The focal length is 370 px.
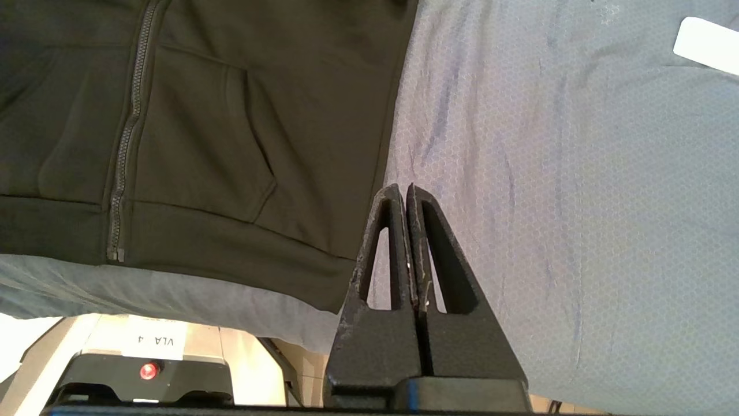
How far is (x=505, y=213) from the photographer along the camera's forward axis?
0.349m

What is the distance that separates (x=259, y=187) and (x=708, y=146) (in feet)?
1.510

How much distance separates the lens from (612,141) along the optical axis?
1.217 feet

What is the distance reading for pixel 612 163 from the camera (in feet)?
1.203

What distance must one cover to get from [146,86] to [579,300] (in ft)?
1.472

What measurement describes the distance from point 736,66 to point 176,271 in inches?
24.10

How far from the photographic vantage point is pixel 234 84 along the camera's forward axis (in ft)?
1.140

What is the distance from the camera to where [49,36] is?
0.363 meters

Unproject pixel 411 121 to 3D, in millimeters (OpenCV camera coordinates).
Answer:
(39, -85, 355)

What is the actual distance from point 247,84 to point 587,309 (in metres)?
0.383

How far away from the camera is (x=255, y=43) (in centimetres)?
35.8

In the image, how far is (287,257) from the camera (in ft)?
1.066

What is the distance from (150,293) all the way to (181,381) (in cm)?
45.9

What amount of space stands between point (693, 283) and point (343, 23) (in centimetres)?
43.5

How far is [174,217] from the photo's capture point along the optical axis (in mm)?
328

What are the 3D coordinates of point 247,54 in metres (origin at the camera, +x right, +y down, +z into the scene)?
(-0.118, -0.150, 0.355)

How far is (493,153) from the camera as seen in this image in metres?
0.360

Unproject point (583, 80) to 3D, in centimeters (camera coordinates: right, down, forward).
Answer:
(22.5, -13.6, 38.4)
